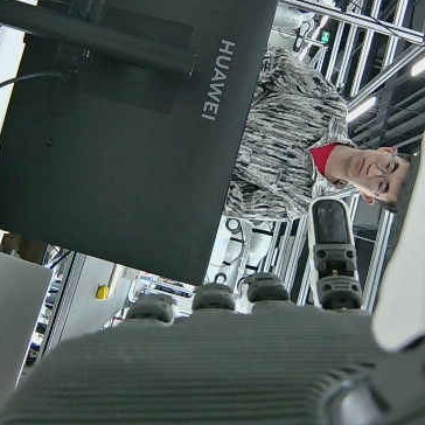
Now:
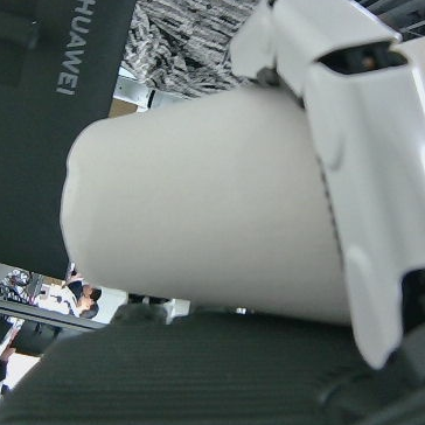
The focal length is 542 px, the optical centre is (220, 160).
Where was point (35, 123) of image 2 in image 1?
[182, 144]
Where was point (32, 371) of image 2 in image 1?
on the gripper
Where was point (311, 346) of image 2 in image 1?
on the gripper
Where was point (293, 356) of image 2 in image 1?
on the gripper
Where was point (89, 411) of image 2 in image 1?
on the gripper
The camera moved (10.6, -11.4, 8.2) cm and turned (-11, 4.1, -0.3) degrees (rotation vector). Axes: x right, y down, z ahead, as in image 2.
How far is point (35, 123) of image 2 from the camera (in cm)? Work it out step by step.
In image 1: (182, 144)
Lens distortion: small
Without the rotation = (182, 144) rotated by (11, -4.1, 0.3) degrees = (142, 37)
Shift in x = 142 - 35 = 107 px
Pixels from centre = 142 - 220 = -78 px
Depth = (focal length · move right - pixels from centre · move ahead) / shift = (542 · 10.6 - (-78) · 8.2) / 107 = (5745.2 - (-639.6)) / 107 = 6384.8 / 107 = 59.7 cm
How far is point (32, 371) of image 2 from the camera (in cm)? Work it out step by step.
In image 1: it moves with the camera, so can't triangulate
Depth ≈ 9.1 cm
